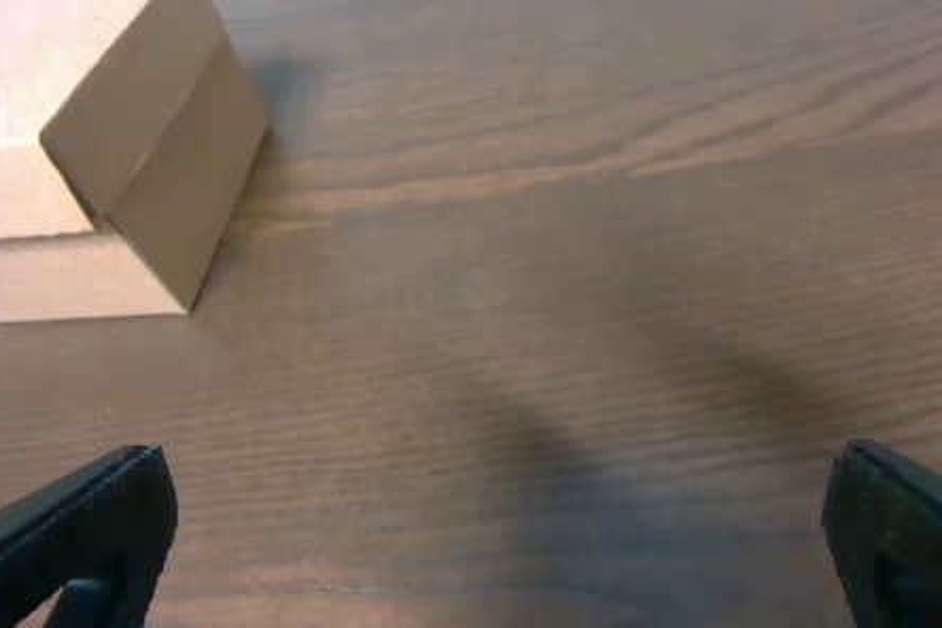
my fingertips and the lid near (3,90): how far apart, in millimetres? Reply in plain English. From the end effector fingertips to the lid near (3,90) it is 254 mm.
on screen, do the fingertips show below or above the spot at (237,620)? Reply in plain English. In the picture, the fingertips are above the spot at (237,620).
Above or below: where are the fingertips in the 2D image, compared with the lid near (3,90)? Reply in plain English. The fingertips appear below the lid near (3,90) in the 2D image.
